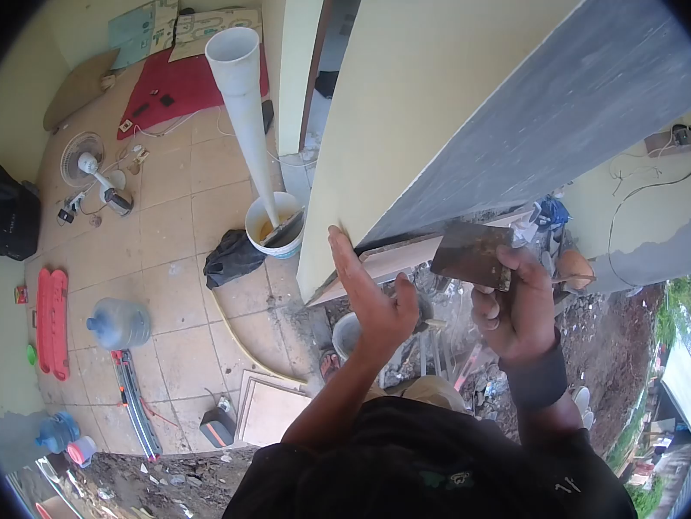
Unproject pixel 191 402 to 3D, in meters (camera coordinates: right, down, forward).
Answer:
(-0.894, 0.813, 1.175)

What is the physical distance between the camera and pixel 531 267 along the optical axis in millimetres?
198

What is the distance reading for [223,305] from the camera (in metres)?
1.35

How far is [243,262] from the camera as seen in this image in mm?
1302

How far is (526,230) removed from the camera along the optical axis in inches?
68.70

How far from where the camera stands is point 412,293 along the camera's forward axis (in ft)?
1.02

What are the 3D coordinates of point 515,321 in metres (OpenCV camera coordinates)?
(0.165, 0.060, 0.216)

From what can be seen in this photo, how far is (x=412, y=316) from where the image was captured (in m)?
0.30

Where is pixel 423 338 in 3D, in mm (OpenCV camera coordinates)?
(484, 490, 1553)

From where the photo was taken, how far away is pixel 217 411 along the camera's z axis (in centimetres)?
109.9

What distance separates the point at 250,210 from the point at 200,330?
71.7cm

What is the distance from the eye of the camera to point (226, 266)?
1198 millimetres

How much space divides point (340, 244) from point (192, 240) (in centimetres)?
138.6

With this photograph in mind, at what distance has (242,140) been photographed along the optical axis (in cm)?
25.0

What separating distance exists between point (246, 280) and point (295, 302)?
0.986ft

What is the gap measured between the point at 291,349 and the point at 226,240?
0.68 metres

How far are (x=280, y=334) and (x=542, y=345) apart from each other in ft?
4.43
